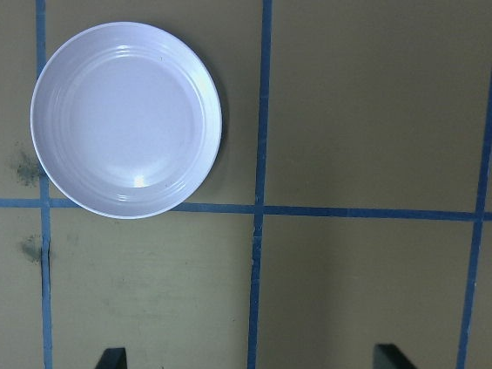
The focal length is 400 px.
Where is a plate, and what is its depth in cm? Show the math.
Position in the image: (127, 108)
Opposite edges: (125, 22), (125, 217)
Span in the image = 217 - 22 = 195 px
Physical span ≈ 19.7 cm
Depth = focal length · physical span / span in the image = 400 · 19.7 / 195 = 40.4 cm
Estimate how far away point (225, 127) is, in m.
0.43
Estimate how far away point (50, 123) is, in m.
0.42
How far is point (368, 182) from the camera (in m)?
0.44
